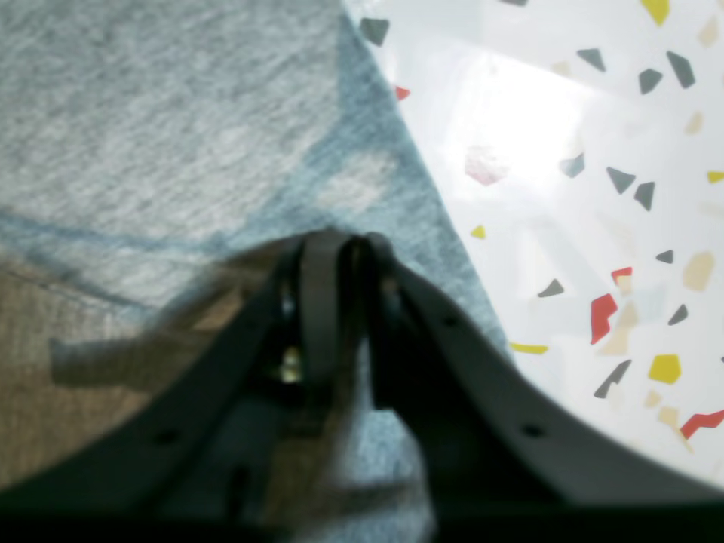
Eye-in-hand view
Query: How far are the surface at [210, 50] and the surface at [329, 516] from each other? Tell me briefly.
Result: The surface at [210, 50] and the surface at [329, 516] are 13.3 centimeters apart.
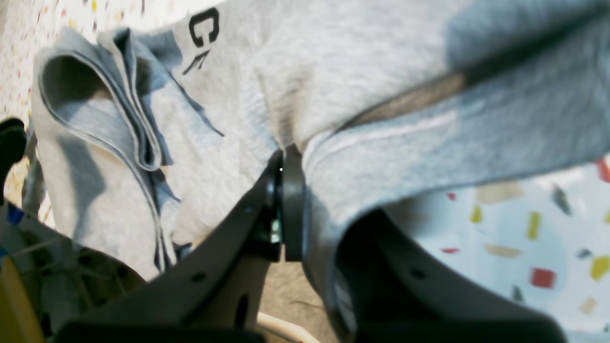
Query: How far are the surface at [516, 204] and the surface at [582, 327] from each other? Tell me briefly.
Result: The surface at [516, 204] and the surface at [582, 327] are 6.4 centimeters apart.
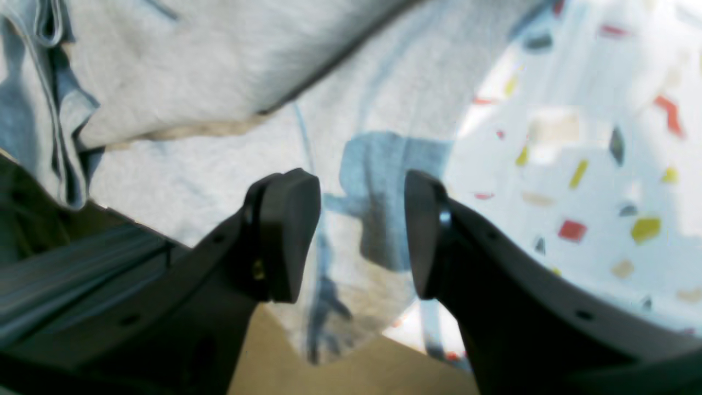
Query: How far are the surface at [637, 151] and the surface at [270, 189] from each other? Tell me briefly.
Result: The surface at [637, 151] and the surface at [270, 189] are 15.0 centimeters apart.
